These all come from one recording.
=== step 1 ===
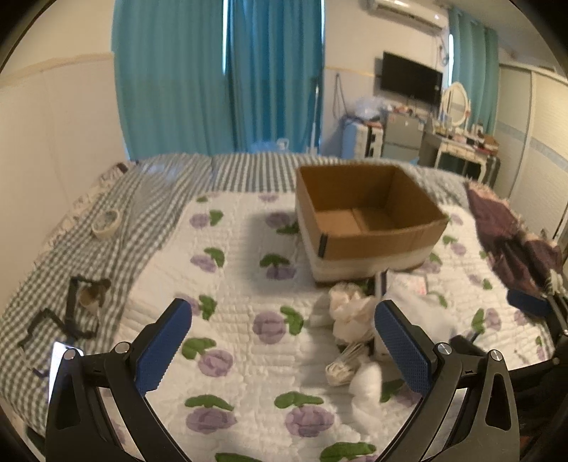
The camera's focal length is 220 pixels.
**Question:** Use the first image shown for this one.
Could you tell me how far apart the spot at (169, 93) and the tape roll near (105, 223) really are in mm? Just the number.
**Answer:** 887

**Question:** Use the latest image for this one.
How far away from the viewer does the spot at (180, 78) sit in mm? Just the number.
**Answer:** 934

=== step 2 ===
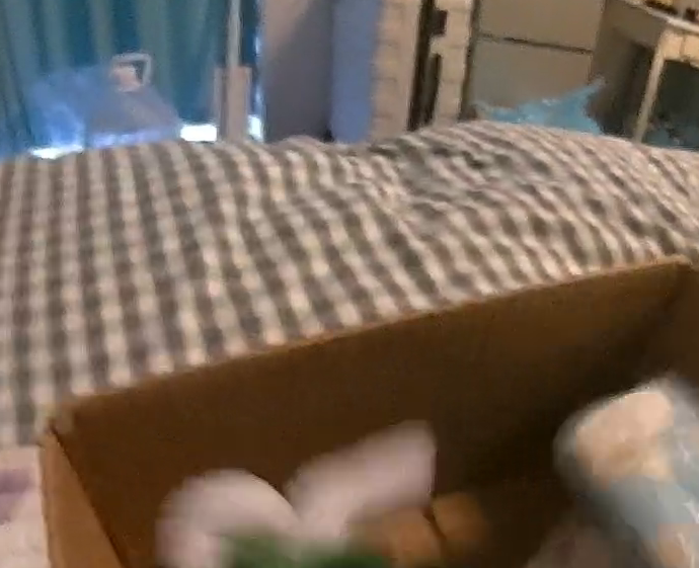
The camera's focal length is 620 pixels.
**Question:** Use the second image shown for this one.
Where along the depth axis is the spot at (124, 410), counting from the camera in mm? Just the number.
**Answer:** 135

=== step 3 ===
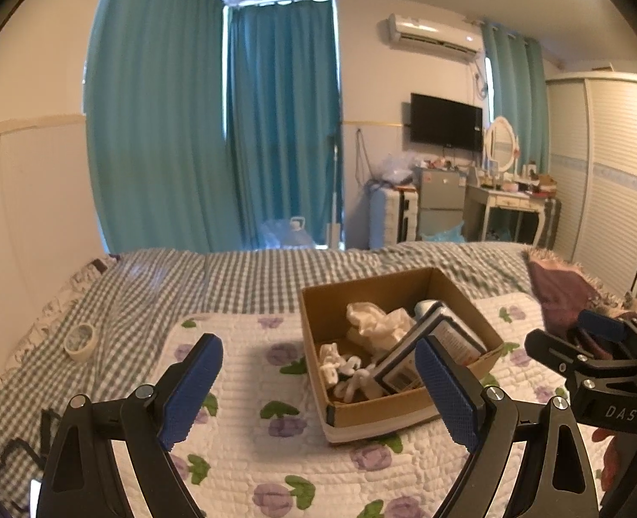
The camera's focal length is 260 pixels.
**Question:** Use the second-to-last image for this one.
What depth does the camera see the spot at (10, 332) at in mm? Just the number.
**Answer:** 279

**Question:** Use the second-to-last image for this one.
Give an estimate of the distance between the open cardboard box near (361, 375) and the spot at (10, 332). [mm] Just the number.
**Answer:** 206

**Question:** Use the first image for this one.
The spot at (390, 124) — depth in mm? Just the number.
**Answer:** 1530

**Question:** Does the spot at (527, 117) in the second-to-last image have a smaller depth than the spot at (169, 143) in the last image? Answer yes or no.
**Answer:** no

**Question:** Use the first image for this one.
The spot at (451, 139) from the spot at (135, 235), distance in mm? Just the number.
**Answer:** 2472

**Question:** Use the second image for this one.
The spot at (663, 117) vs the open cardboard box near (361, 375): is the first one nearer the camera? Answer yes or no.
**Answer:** no

